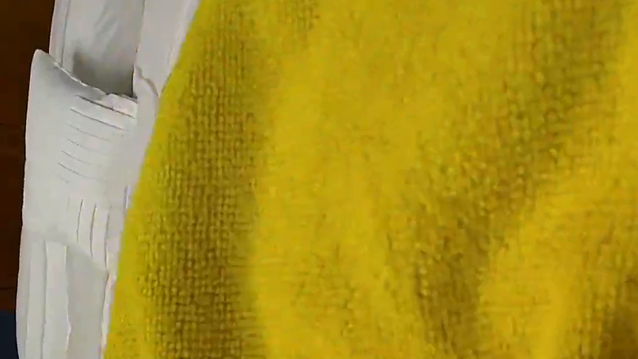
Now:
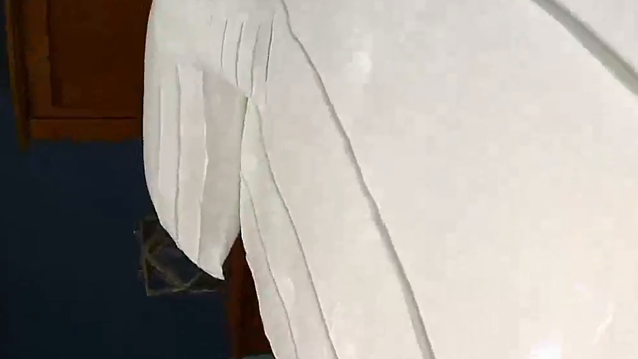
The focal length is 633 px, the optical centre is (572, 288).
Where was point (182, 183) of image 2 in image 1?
[46, 351]
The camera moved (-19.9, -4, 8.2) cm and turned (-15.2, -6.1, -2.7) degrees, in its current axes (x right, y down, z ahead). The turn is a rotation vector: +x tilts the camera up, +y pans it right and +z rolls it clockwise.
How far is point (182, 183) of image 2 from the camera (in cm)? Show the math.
In image 1: (46, 351)
Lens distortion: too large to triangulate
Depth ~ 129.3 cm
